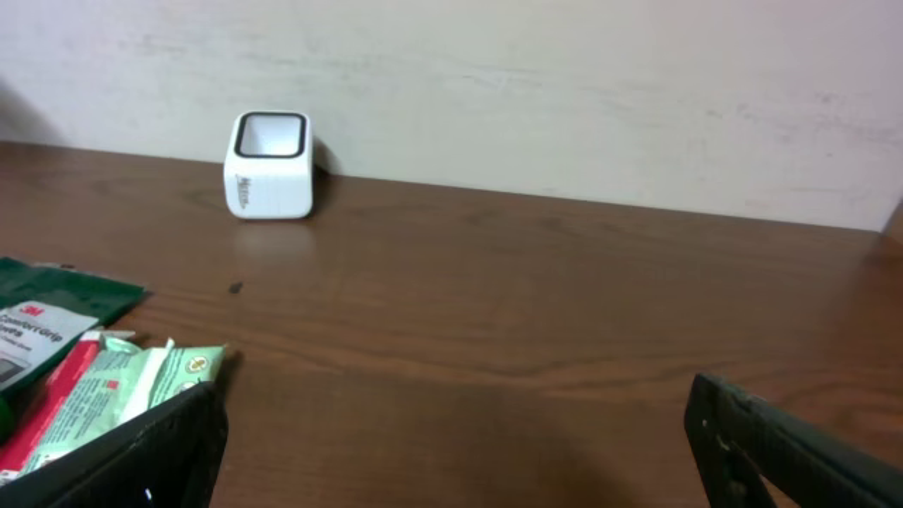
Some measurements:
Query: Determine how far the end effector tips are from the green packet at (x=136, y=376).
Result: Estimated at 25.6 cm.
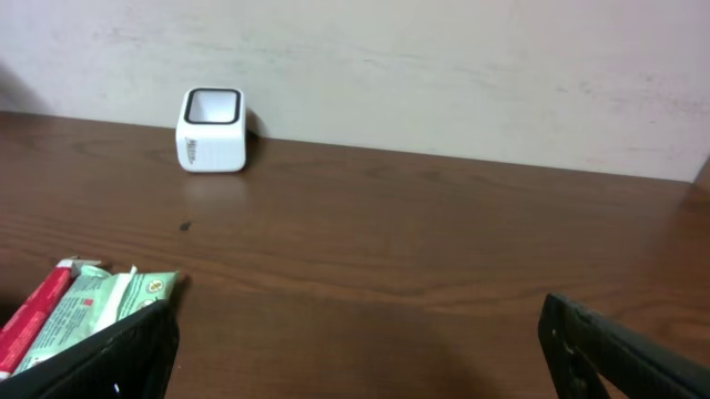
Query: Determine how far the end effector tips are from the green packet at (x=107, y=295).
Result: Estimated at 25.6 cm.
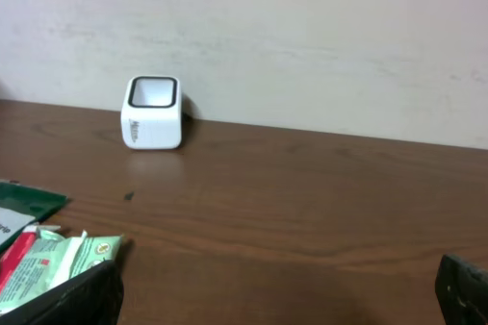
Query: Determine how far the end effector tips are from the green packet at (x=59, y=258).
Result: Estimated at 25.6 cm.
